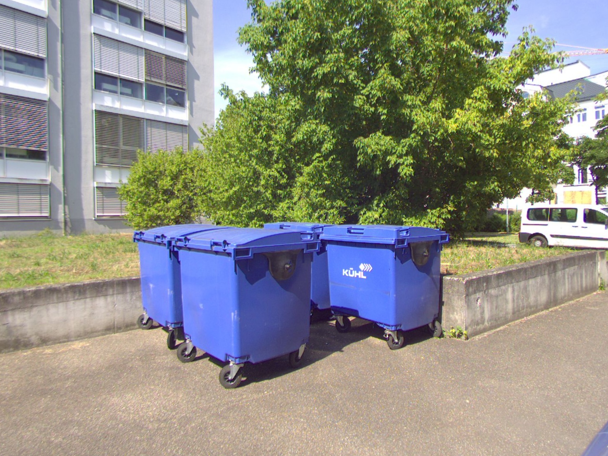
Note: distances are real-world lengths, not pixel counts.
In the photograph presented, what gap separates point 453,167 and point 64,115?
1467 cm

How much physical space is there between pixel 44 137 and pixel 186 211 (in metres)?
6.51

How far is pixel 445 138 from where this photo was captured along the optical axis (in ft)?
32.8

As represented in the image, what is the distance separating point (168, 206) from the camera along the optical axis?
44.9 feet

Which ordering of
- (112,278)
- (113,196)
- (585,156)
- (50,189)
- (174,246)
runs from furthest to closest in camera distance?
(585,156) → (113,196) → (50,189) → (112,278) → (174,246)

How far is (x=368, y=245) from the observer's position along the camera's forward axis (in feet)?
15.1

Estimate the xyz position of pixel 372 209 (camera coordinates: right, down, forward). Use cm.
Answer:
(160, -42, 932)

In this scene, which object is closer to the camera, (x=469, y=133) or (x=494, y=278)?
(x=494, y=278)

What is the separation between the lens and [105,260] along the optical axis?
7306mm

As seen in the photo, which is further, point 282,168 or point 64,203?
point 64,203

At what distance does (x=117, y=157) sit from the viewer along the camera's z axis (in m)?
17.2

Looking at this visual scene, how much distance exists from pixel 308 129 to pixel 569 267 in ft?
17.5

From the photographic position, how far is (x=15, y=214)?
14.6 meters

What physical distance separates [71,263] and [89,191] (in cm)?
1084

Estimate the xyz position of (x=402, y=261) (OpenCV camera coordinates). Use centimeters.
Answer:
(106, 34, 437)

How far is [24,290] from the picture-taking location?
14.9ft

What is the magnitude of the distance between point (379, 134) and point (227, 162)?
369cm

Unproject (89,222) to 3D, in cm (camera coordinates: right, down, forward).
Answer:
(-882, -21, 1647)

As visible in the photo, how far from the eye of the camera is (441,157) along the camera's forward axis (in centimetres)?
935

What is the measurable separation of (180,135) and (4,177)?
741 cm

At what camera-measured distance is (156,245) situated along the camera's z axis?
4.74 m

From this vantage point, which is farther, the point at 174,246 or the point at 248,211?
the point at 248,211

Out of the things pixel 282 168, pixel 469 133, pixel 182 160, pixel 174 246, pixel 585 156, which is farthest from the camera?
pixel 585 156
